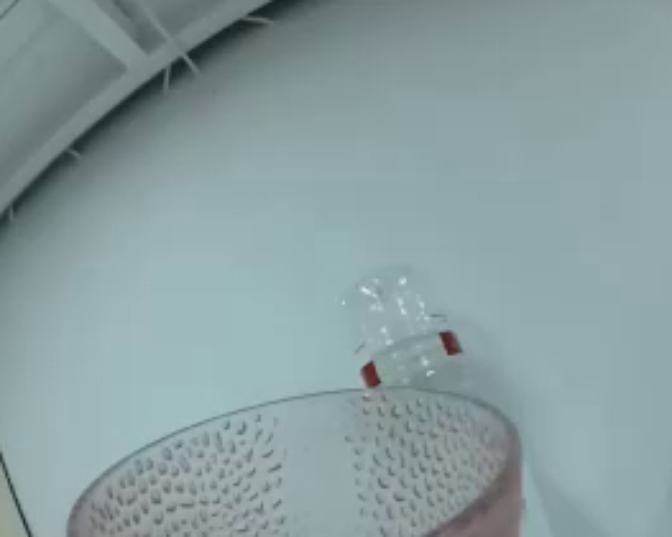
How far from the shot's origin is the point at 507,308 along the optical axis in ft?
3.65

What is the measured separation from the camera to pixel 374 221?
1.32 m

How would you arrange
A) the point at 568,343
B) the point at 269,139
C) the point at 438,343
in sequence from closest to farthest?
the point at 438,343 → the point at 568,343 → the point at 269,139

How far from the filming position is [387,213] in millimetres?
1322

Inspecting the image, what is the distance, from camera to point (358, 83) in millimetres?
1551

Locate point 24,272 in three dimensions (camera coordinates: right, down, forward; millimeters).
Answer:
(-1704, -77, 1812)

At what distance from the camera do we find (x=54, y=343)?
1.57 meters

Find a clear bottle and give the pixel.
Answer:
(407, 336)

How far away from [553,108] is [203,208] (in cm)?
134.9

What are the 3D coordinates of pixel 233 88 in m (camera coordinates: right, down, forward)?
(-0.445, -0.830, 1.741)

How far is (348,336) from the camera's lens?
1.21 m

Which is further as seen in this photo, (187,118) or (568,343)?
(187,118)

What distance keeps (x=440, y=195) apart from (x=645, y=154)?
734mm

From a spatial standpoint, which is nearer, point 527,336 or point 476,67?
point 527,336

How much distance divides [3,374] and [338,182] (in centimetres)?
198.5

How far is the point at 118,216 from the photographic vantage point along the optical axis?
1690mm

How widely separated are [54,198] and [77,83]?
24.89 inches

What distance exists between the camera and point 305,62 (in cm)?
167.3
